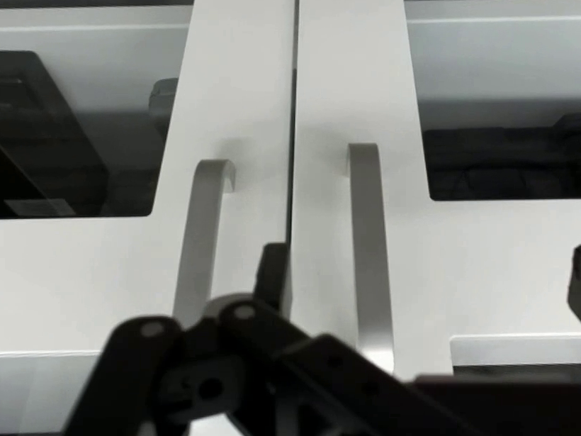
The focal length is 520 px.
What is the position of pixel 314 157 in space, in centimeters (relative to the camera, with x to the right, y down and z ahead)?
(1.2, -3.0, 25.6)

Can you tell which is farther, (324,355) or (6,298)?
(6,298)

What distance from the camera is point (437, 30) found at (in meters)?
0.398

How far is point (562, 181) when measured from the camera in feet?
1.467

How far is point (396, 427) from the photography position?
7.4 centimetres

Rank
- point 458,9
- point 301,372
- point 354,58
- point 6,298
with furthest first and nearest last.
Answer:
point 458,9, point 354,58, point 6,298, point 301,372

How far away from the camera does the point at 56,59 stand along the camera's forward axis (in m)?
0.441

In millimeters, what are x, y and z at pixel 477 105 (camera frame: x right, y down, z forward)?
(172, -103, 465)

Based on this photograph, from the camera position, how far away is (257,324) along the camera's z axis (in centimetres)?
11.2

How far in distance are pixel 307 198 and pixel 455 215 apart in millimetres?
69

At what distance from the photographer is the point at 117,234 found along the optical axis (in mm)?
249

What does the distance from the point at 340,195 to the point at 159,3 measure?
0.447 metres

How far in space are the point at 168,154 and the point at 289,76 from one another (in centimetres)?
8.0

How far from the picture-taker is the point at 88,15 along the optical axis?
1.377 ft

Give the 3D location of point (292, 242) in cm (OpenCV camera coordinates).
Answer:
(0.1, 1.1, 23.4)

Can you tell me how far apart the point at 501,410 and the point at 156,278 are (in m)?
0.176

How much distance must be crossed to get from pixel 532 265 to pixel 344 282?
0.082m

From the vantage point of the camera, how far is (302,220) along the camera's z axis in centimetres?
23.8

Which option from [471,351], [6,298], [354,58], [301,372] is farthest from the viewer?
[354,58]

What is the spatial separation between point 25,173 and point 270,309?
17.83 inches

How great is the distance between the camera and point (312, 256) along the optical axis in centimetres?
22.9

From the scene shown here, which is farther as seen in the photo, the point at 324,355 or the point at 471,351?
the point at 471,351

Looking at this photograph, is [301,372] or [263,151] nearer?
[301,372]
